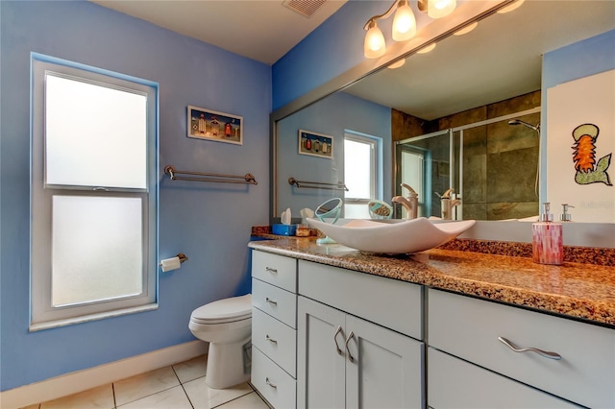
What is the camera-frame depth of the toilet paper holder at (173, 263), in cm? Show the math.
Edges: (160, 268), (188, 257)
Physical span across the view ≈ 20.6 cm
Span in pixels = sqrt((188 - 160)^2 + (268 - 257)^2) = 30 px
Focal length ≈ 280 px
Depth = focal length * physical span / span in pixels = 280 * 20.6 / 30 = 192.3 cm
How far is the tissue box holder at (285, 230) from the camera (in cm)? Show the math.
Edges: (271, 228), (295, 230)
Physical span across the view ≈ 19.3 cm
Span in pixels = sqrt((295 - 271)^2 + (230 - 228)^2) = 24 px
Depth = focal length * physical span / span in pixels = 280 * 19.3 / 24 = 225.2 cm
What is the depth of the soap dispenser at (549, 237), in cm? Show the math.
Edges: (547, 202), (547, 264)
Physical span across the view ≈ 20.5 cm
Span in pixels = 264 - 202 = 62 px
Depth = focal length * physical span / span in pixels = 280 * 20.5 / 62 = 92.6 cm
